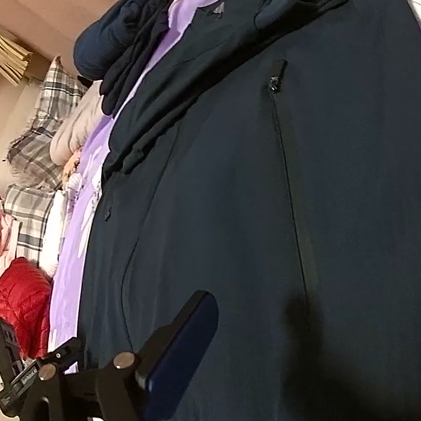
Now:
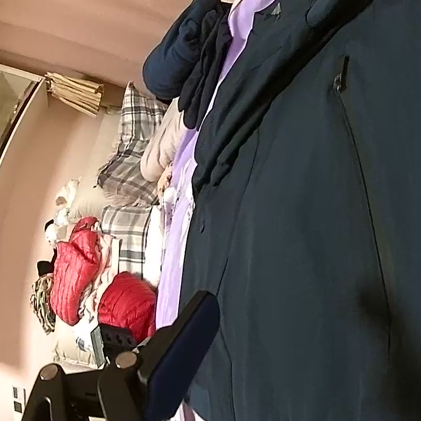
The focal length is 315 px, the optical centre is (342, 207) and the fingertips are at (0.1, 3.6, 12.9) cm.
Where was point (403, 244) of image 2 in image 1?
[326, 242]
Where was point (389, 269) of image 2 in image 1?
[310, 266]
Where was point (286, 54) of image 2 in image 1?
[226, 51]
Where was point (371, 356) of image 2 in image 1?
[290, 353]
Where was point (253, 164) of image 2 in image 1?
[170, 155]
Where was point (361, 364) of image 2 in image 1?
[278, 361]
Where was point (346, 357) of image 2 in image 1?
[262, 354]
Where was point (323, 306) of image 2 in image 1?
[238, 301]
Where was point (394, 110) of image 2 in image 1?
[328, 116]
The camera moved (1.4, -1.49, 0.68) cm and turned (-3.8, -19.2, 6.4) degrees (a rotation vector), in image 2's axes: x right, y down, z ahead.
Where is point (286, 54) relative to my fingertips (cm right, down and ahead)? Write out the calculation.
Same point in image 1: (226, 51)
Lens distortion: too large to triangulate
Depth ≈ 26.9 cm
Right of the camera ≈ -5.2 cm
Down from the camera ≈ -14.4 cm
From the fingertips = (right, down, depth) - fingertips = (-5.2, -14.4, 26.9) - (0.1, 3.6, 12.9) = (-5.3, -18.0, 14.0) cm
Between the fingers? no
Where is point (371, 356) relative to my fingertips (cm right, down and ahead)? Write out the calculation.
Same point in image 1: (290, 353)
Lens distortion: too large to triangulate
Depth ≈ 12.2 cm
Right of the camera ≈ 1.2 cm
Down from the camera ≈ 6.3 cm
From the fingertips = (right, down, depth) - fingertips = (1.2, 6.3, 12.2) - (0.1, 3.6, 12.9) = (1.1, 2.7, -0.7) cm
Between the fingers? no
